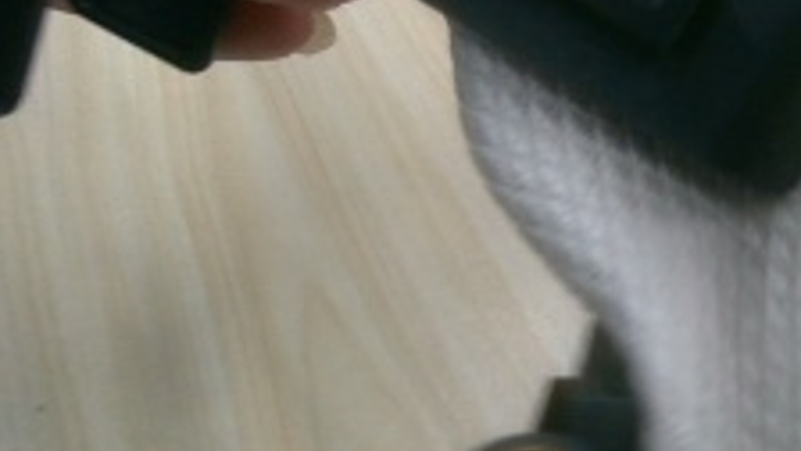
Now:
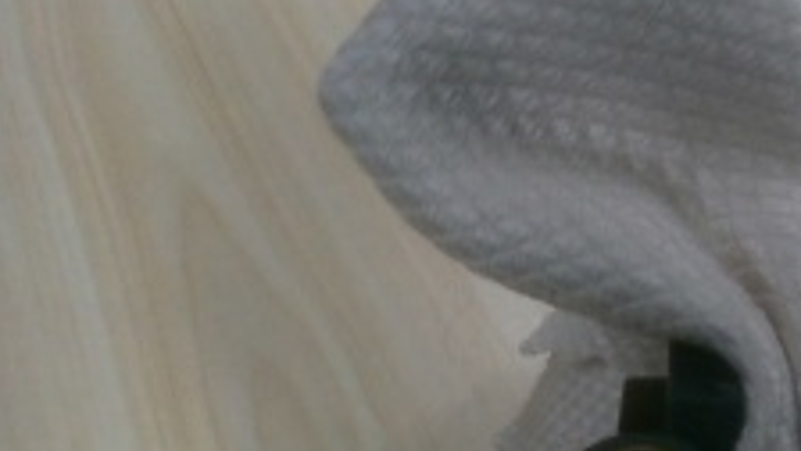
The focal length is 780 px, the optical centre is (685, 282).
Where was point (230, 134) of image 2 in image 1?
[349, 236]
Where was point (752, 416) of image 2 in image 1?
moved
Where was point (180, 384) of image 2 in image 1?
out of view
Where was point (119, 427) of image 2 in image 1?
out of view
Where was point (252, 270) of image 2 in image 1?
[368, 365]
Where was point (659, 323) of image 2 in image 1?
moved
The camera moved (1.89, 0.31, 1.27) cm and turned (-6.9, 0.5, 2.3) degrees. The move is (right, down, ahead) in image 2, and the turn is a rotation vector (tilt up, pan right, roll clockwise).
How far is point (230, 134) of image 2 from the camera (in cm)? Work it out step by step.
Same point in image 1: (349, 236)
Lens distortion: small
With the camera's turn undone = (349, 236) rotated by (6.9, -0.5, -2.3) degrees = (333, 154)
Disparity in x = 333 - 230 = 103 px
Pixels from centre = 333 - 685 = -352 px
Depth = (focal length * move right - pixels from centre * move ahead) / disparity = (780 * 1.89 - (-352) * 1.27) / 103 = (1474.2 - (-447.04)) / 103 = 1921.24 / 103 = 18.7 cm
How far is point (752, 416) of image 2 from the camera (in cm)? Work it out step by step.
Same point in image 1: it moved, so can't triangulate
Depth ~ 7.5 cm
